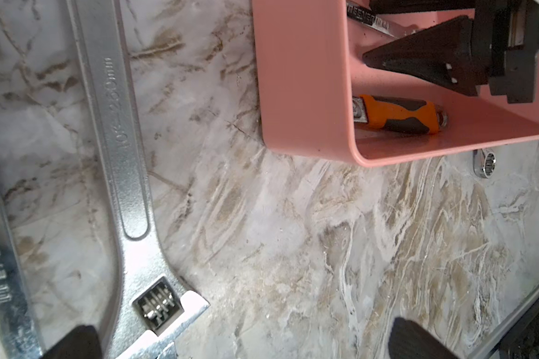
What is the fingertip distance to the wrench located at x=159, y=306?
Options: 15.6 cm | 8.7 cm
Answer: 8.7 cm
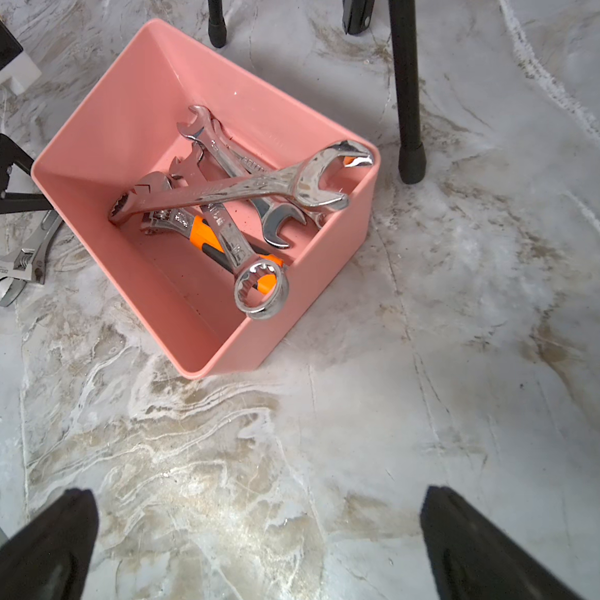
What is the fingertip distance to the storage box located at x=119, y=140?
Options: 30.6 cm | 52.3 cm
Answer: 30.6 cm
